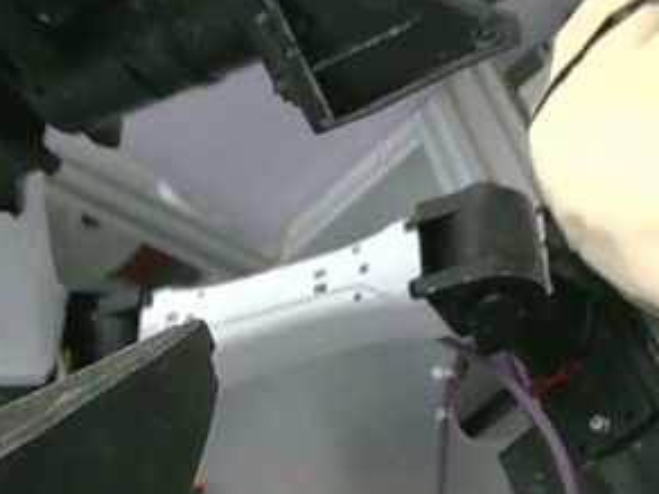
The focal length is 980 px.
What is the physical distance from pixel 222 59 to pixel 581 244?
0.300m

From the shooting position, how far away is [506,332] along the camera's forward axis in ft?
1.942

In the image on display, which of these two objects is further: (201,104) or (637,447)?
(201,104)

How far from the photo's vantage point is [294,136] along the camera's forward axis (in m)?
0.890

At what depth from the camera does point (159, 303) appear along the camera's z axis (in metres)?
0.652

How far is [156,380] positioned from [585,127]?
585mm

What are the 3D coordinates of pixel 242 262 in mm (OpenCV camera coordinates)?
(-76, 14, 941)

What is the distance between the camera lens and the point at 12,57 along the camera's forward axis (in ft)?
1.406

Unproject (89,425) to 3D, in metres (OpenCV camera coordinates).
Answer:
(-0.026, 0.020, 0.117)

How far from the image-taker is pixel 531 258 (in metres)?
0.565

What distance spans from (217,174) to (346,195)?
0.114 meters

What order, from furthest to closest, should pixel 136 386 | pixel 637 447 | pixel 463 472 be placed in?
pixel 463 472, pixel 637 447, pixel 136 386

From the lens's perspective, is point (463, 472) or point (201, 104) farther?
point (201, 104)

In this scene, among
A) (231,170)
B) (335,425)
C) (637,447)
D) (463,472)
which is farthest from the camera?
(231,170)

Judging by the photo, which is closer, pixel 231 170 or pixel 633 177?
pixel 633 177

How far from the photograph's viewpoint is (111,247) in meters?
1.020

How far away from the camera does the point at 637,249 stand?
0.592 metres

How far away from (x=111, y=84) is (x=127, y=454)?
33.0 cm

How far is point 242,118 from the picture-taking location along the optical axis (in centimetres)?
86.7

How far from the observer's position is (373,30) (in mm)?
368

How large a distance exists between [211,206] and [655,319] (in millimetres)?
447

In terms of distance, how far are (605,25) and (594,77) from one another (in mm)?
52

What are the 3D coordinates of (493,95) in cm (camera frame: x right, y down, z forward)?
(14.0, -12.9, 82.8)
